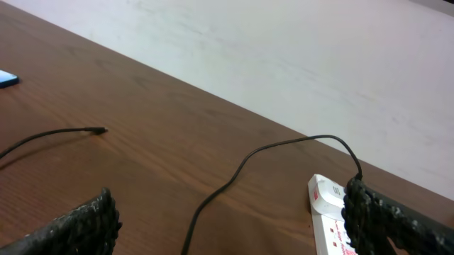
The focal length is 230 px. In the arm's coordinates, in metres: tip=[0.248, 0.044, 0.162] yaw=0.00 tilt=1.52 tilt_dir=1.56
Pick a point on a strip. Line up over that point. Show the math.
Strip: pixel (328, 215)
Where the gripper would land: below the image
Offset right in the image: about 0.200 m
Offset up in the image: about 0.165 m
Image right, in the arm's axes = (cos(yaw), sin(yaw)) = (cos(0.00), sin(0.00)) = (1.000, 0.000)
Image up, in the arm's axes = (-sin(yaw), cos(yaw)) = (0.000, 1.000)
Move = offset right * image right + offset up * image up = 0.200 * (1.000, 0.000) + 0.165 * (0.000, 1.000) = (0.200, 0.165) m
Goal = tip + move = (0.248, 0.044) + (0.200, 0.165) = (0.448, 0.209) m
Length of the move = sqrt(0.200^2 + 0.165^2) = 0.259 m
Lined up to begin with (within 0.02 m)? 0.259 >= 0.02, so no
